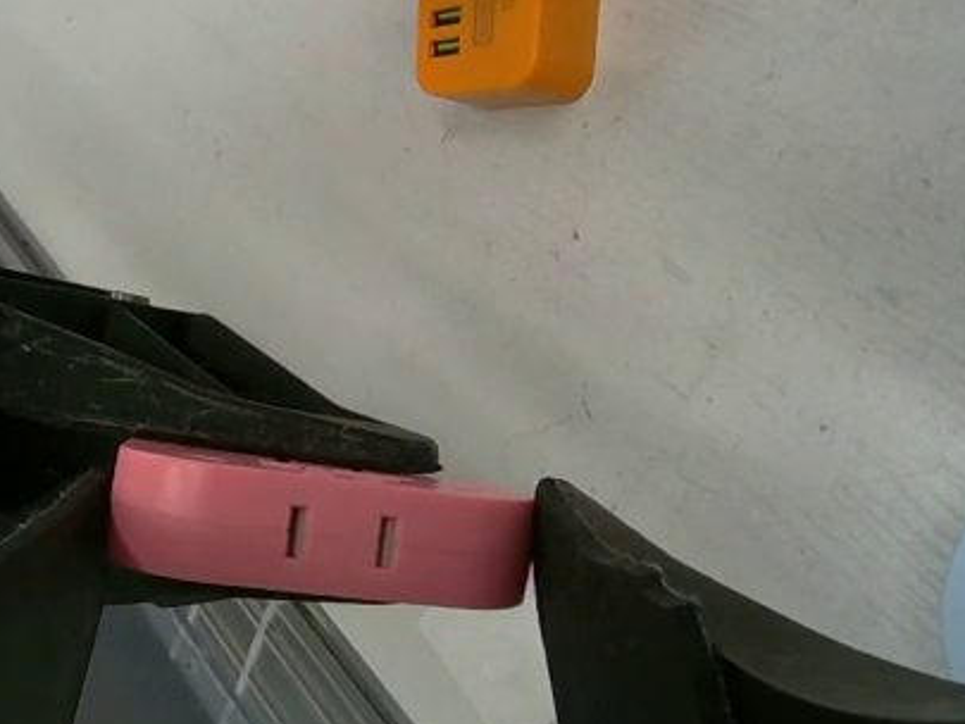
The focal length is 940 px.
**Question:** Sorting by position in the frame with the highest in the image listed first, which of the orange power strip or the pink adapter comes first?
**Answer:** the orange power strip

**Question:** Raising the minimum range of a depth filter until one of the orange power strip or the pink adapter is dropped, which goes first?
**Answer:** the pink adapter

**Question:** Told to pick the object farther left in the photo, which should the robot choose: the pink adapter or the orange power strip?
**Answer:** the pink adapter

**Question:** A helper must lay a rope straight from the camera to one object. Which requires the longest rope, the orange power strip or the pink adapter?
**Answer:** the orange power strip

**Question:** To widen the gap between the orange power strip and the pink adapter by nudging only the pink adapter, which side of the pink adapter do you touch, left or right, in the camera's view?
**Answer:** right

